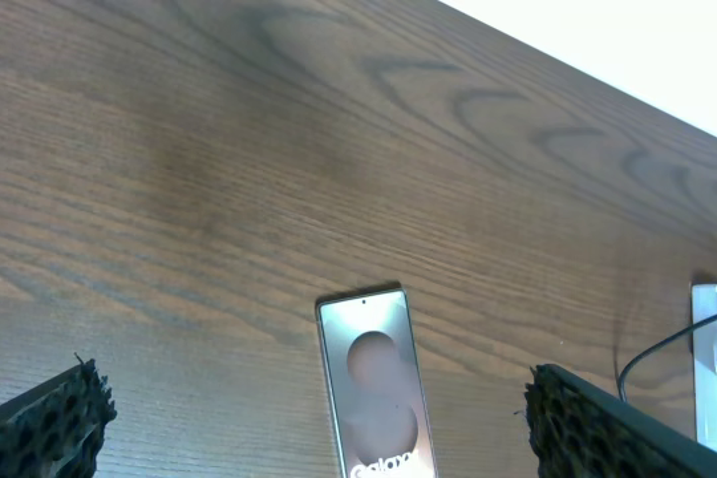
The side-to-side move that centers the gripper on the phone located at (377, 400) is 5.4 centimeters to the right.
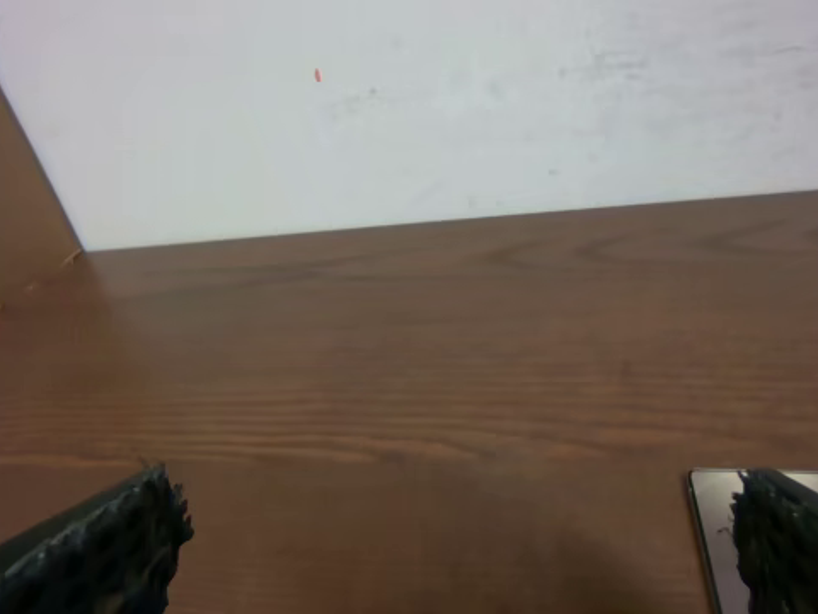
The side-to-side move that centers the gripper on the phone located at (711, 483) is 13.4 centimeters to the right.
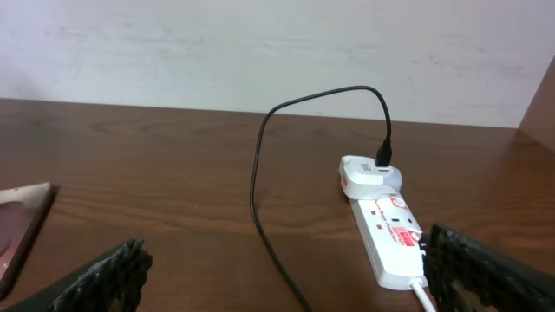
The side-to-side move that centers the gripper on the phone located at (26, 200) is 29.5 centimeters to the left.
